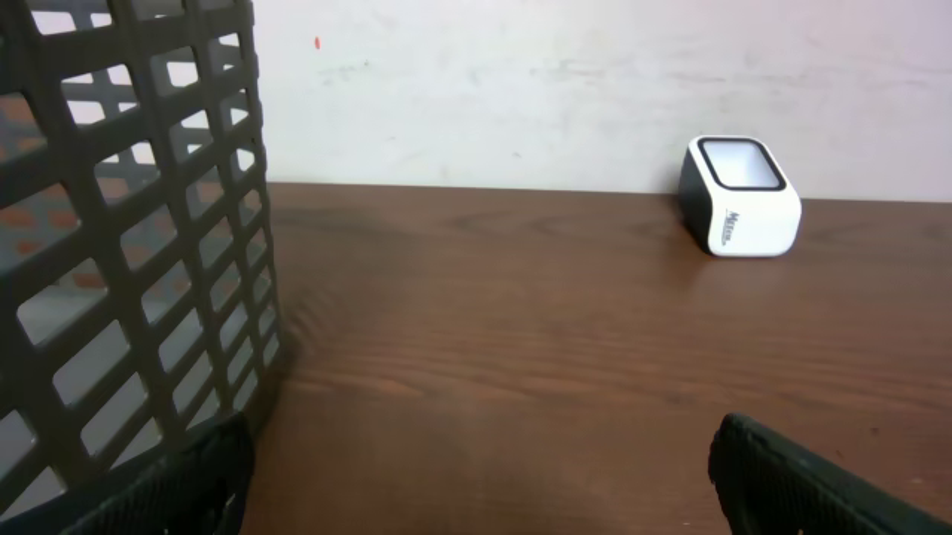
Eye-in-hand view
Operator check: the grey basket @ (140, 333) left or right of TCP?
left
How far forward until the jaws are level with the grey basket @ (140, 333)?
about 66 mm
